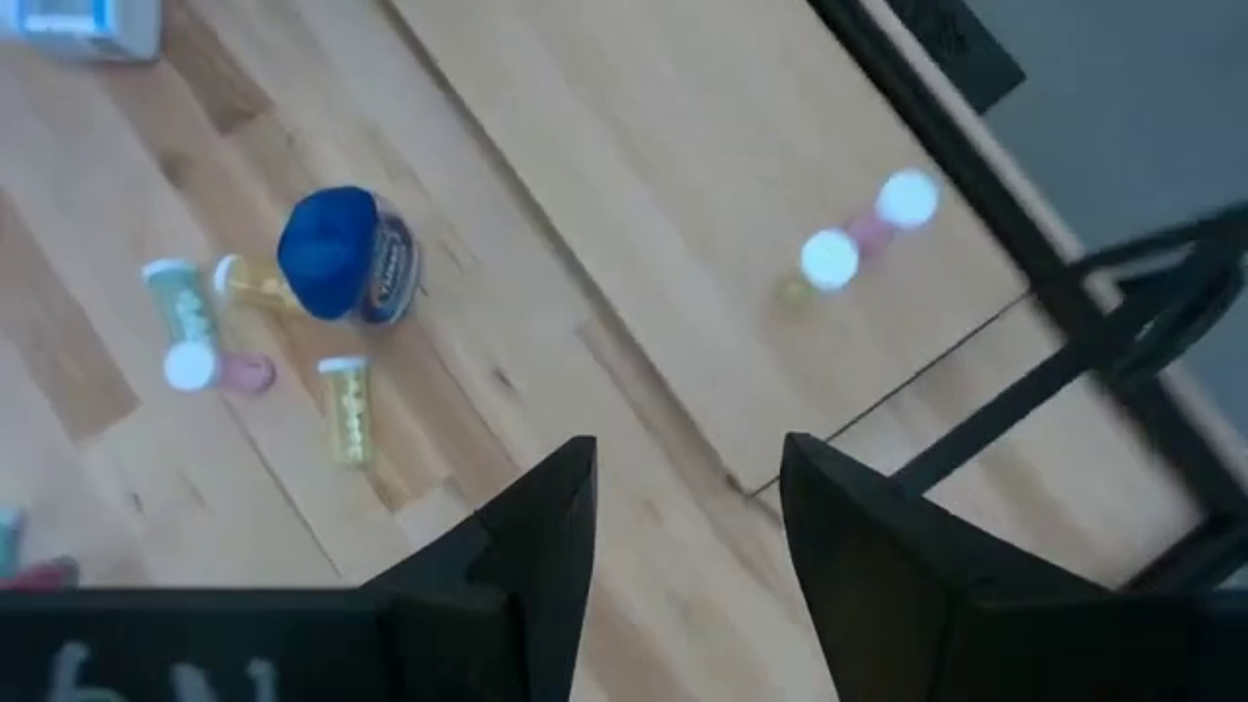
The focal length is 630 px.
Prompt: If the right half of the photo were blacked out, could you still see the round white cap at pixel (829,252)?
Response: no

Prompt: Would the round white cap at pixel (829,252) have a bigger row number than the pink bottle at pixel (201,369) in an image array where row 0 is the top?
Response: no

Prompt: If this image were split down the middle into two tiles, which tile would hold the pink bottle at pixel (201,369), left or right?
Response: left

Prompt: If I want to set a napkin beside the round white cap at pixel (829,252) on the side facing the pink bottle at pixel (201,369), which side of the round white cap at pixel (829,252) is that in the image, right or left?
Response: left

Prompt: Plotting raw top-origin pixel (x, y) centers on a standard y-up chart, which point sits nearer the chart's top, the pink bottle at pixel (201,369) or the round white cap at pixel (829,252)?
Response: the pink bottle

